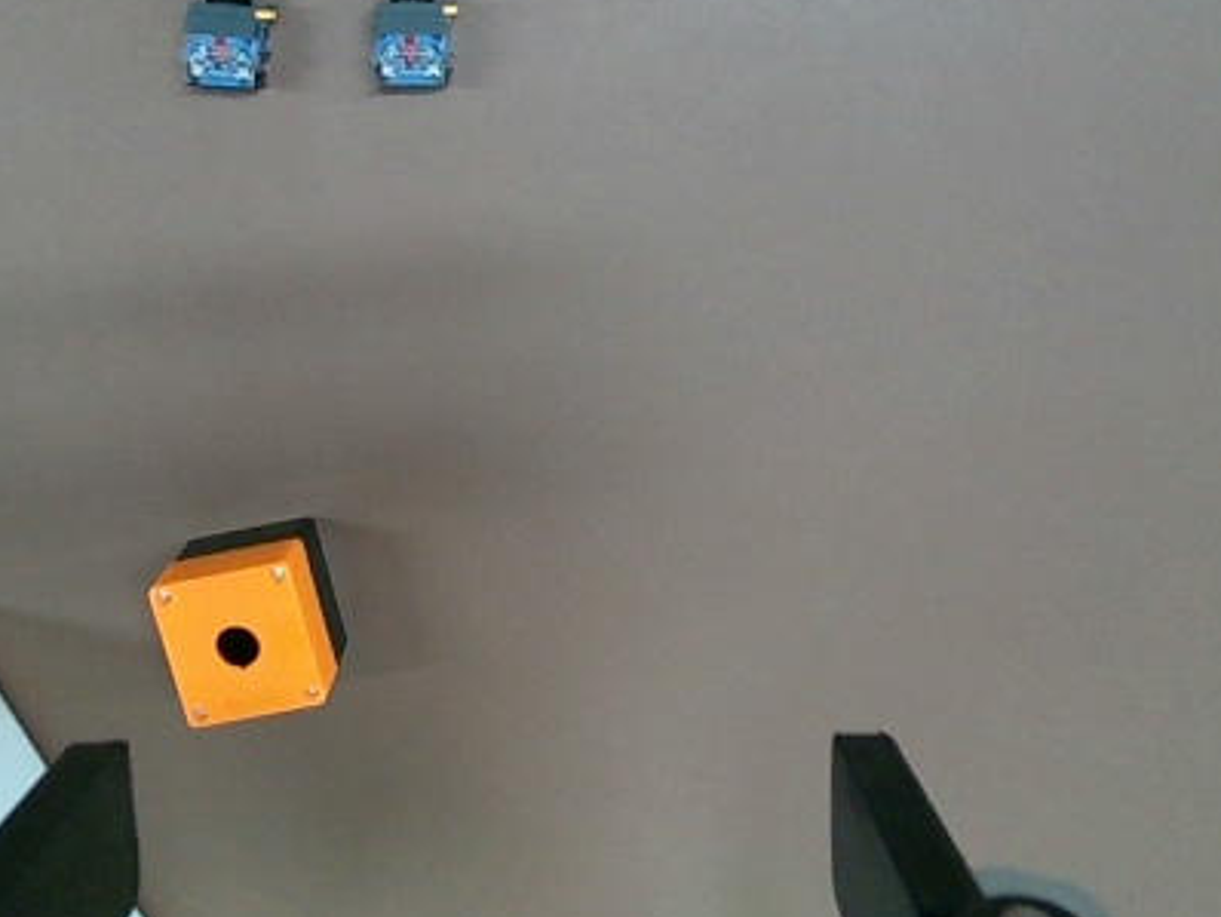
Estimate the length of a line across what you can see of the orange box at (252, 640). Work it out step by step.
Real size ≈ 9.4 cm
Opposite edges: (227, 535), (271, 714)
Apparent size = √((271 - 227)² + (714 - 535)²) = 184 px
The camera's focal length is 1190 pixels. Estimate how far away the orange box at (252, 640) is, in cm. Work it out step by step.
Distance from the camera = focal length × real size / apparent size = 1190 × 9.4 / 184 = 60.8 cm
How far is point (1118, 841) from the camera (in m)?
0.67
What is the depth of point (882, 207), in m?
0.60
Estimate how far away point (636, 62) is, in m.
0.59
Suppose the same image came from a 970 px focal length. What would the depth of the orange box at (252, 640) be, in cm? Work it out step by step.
Distance from the camera = focal length × real size / apparent size = 970 × 9.4 / 184 = 49.6 cm
